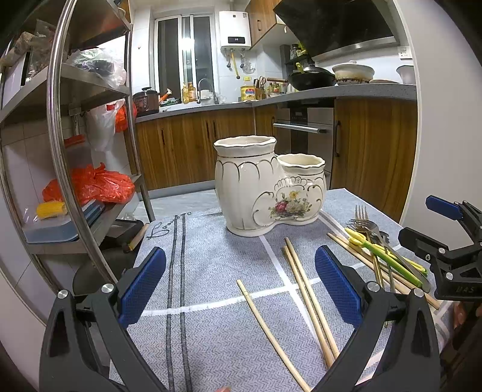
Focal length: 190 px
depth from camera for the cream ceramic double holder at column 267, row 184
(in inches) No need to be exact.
9in

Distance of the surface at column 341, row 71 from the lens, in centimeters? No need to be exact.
68cm

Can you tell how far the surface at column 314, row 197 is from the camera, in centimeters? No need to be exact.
25cm

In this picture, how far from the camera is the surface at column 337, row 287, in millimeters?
76mm

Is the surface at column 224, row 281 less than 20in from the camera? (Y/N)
Y

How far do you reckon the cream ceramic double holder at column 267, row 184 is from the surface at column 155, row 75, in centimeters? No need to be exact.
237cm

